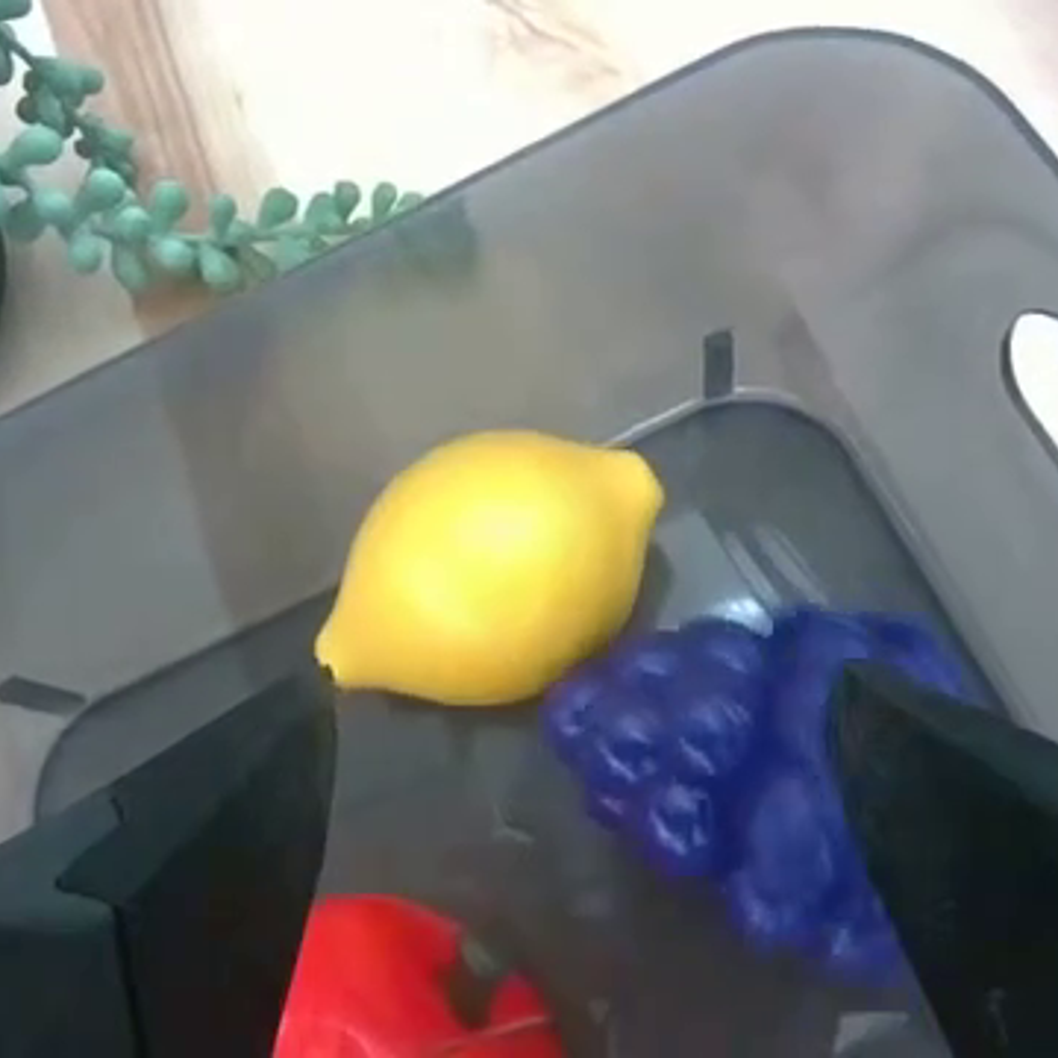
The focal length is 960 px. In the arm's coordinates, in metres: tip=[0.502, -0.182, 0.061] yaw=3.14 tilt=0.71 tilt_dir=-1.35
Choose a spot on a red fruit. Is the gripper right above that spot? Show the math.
Red fruit: pixel (389, 985)
Where the gripper would land: (604, 726)
Offset right in the image ≈ -0.029 m
Offset up in the image ≈ -0.034 m
Image right, in the arm's axes = (cos(yaw), sin(yaw)) = (cos(3.14), sin(3.14)) = (-1.000, 0.002)
Image up, in the arm's axes = (-sin(yaw), cos(yaw)) = (-0.002, -1.000)
Move = offset right · image right + offset up · image up = -0.029 · (-1.000, 0.002) + (-0.034) · (-0.002, -1.000) = (0.029, 0.034) m
Goal = tip + move = (0.502, -0.182) + (0.029, 0.034) = (0.531, -0.148) m
Length of the move = √(0.029² + 0.034²) = 0.045 m
Lined up (within 0.02 m)? 0.045 ≥ 0.02, so no
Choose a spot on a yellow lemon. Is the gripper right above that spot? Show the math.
Yellow lemon: pixel (492, 568)
Where the gripper would land: (604, 726)
Offset right in the image ≈ -0.016 m
Offset up in the image ≈ 0.023 m
Image right, in the arm's axes = (cos(yaw), sin(yaw)) = (cos(3.14), sin(3.14)) = (-1.000, 0.002)
Image up, in the arm's axes = (-sin(yaw), cos(yaw)) = (-0.002, -1.000)
Move = offset right · image right + offset up · image up = -0.016 · (-1.000, 0.002) + 0.023 · (-0.002, -1.000) = (0.016, -0.023) m
Goal = tip + move = (0.502, -0.182) + (0.016, -0.023) = (0.518, -0.205) m
Length of the move = √(0.016² + (-0.023)²) = 0.028 m
Lined up (within 0.02 m)? 0.028 ≥ 0.02, so no
